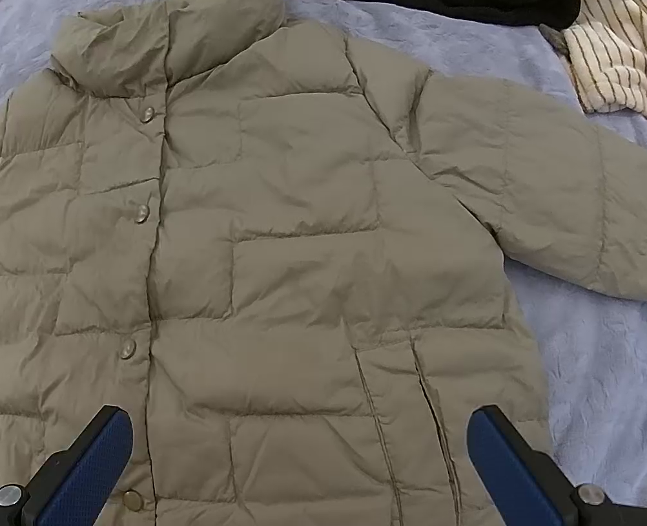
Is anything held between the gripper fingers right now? No, nothing gripped
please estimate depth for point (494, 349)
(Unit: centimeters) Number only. 24.4
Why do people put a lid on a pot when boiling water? It traps heat so the water boils faster.
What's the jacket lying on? A pale bluish-purple cloth
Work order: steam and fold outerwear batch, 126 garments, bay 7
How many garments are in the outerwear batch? 126 garments
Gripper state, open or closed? Open
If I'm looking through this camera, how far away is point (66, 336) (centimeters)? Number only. 23.6
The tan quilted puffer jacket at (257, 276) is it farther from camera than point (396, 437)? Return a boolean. True
